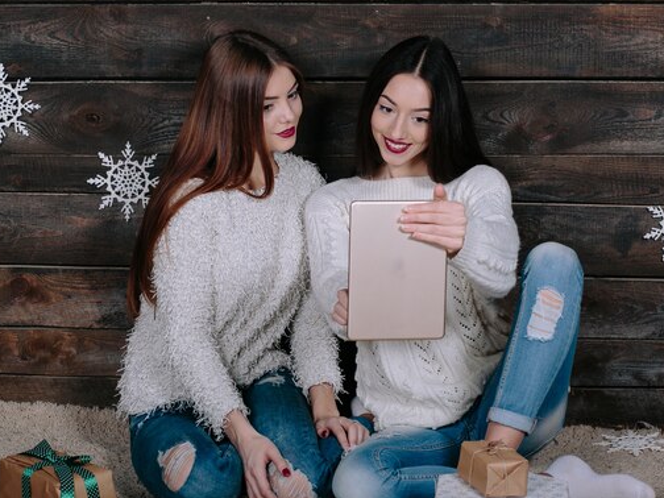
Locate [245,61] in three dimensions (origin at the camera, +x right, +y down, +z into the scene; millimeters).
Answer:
(-155, -338, 2011)

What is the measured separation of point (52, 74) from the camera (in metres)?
2.30

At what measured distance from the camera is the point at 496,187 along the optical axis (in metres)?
1.98

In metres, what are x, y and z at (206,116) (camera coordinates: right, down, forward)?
(-0.23, -0.24, 2.03)

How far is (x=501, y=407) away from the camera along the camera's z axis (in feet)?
6.07

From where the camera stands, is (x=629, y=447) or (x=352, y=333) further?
(x=629, y=447)

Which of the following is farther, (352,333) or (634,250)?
(634,250)

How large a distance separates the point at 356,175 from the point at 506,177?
352 mm

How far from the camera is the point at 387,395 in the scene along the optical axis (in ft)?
6.74

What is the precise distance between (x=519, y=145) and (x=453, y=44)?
248 millimetres

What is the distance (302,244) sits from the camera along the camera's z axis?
211cm

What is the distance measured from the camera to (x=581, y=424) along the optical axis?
240 cm

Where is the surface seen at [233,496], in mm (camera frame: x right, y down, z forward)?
(-169, 425, 1922)

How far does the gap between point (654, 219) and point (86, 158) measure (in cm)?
119

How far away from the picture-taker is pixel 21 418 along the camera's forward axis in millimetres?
2380

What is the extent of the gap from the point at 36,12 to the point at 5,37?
0.08 metres

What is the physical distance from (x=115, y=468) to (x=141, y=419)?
167 millimetres

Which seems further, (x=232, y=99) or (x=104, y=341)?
(x=104, y=341)

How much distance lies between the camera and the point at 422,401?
6.59 ft

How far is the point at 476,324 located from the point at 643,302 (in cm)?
52

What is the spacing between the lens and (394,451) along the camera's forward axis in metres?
1.89
